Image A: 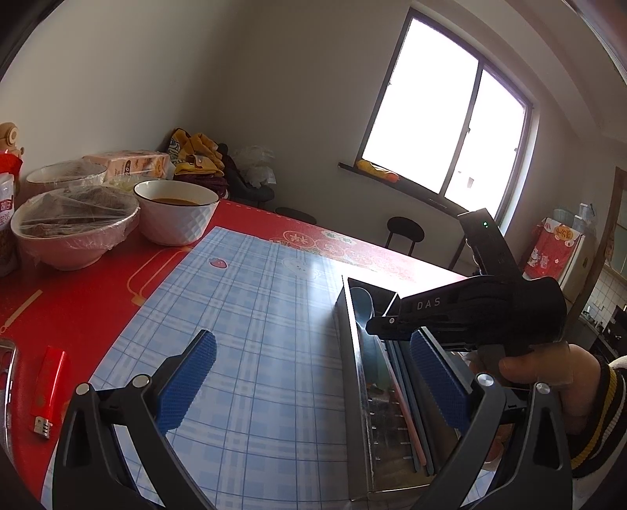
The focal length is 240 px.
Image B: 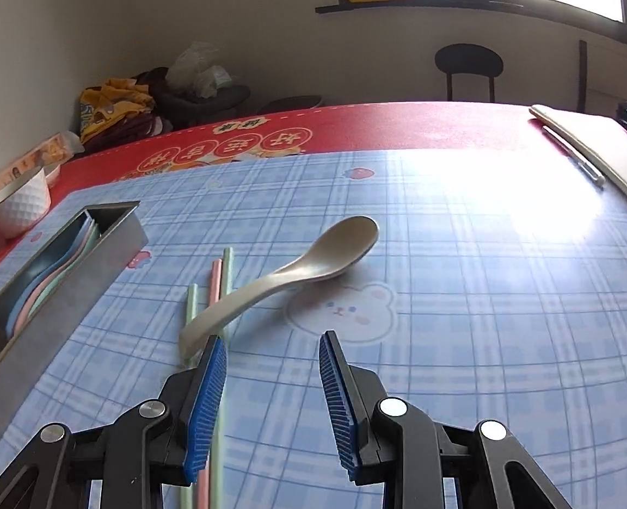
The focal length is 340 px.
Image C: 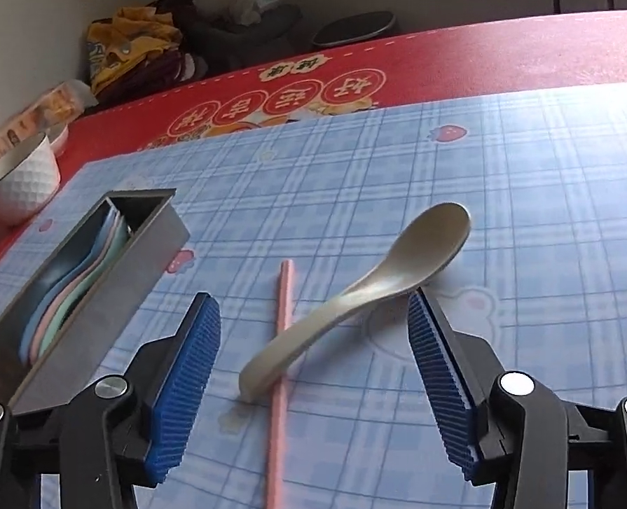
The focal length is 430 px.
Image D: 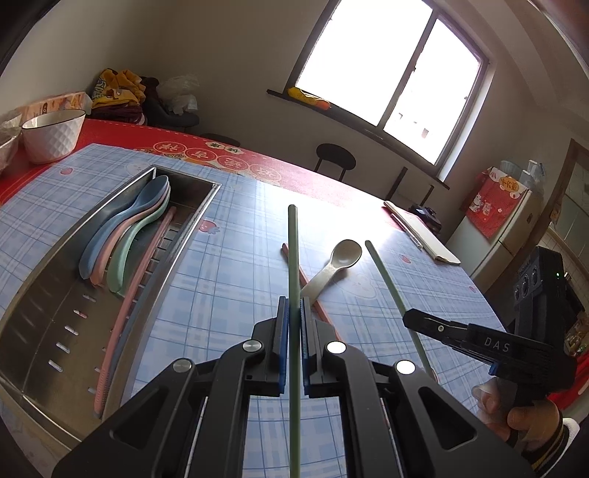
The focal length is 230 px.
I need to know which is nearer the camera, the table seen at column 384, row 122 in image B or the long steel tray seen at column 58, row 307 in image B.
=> The long steel tray.
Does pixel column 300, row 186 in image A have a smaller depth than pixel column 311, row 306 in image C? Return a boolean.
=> False
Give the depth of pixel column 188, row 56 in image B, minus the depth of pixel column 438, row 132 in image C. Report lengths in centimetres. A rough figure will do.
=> 62cm.
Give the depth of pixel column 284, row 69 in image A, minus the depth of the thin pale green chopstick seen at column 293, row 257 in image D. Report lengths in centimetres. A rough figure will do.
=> 88cm.
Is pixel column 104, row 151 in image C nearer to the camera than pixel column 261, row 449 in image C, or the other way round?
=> Pixel column 261, row 449 in image C.
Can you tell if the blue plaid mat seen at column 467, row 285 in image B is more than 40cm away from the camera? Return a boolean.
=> False
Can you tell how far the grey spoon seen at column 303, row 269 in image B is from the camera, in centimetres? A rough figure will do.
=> About 21cm.
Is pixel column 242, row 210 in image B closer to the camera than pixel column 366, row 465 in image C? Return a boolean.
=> False
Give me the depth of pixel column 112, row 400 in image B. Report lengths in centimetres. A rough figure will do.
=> About 16cm.
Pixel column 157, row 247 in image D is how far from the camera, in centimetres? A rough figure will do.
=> About 19cm.
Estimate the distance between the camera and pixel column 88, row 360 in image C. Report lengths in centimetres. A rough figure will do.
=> About 25cm.
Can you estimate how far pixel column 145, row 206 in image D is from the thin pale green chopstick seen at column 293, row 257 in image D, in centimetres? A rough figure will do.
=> About 16cm.
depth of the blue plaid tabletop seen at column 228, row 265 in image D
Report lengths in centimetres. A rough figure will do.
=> About 21cm.
